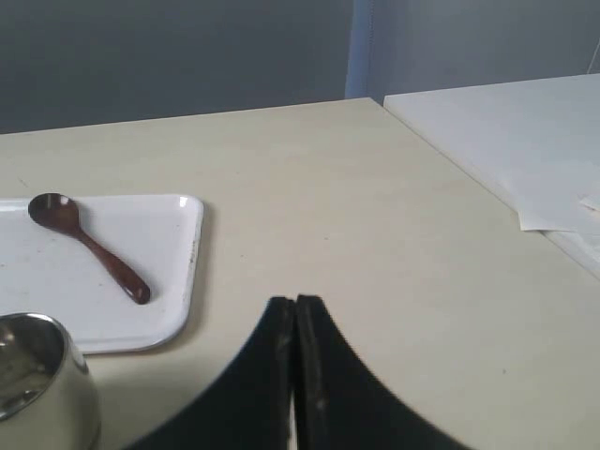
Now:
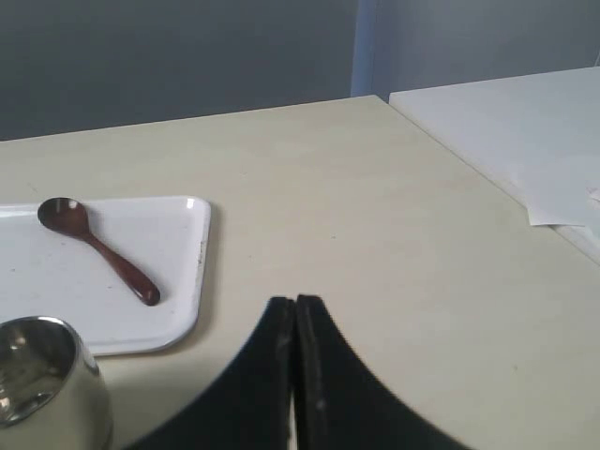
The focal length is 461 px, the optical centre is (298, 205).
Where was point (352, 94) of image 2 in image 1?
[346, 96]
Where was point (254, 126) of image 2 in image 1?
[248, 125]
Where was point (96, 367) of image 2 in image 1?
[85, 365]
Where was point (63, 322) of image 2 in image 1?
[52, 320]
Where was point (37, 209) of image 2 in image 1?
[28, 204]
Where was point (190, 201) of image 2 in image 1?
[183, 199]
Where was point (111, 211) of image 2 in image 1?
[102, 208]
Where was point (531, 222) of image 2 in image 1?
[521, 227]
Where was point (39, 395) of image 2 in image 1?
[27, 392]
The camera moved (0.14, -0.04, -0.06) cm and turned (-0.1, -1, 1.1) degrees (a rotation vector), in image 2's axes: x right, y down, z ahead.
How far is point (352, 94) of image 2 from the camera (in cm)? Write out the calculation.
In image 1: (346, 96)
Lens distortion: small
With the camera's turn undone = (346, 96) rotated by (0.1, 1, -1.1) degrees = (352, 94)
Parallax in x = 352 - 352 = 0 px, too small to triangulate
Estimated depth ≈ 102.6 cm
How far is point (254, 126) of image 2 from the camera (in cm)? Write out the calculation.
In image 1: (248, 125)
Lens distortion: small
With the camera's turn undone = (248, 125) rotated by (0.1, 1, -1.1) degrees = (255, 125)
Parallax in x = 255 - 254 = 1 px, too small to triangulate
Estimated depth ≈ 63.5 cm
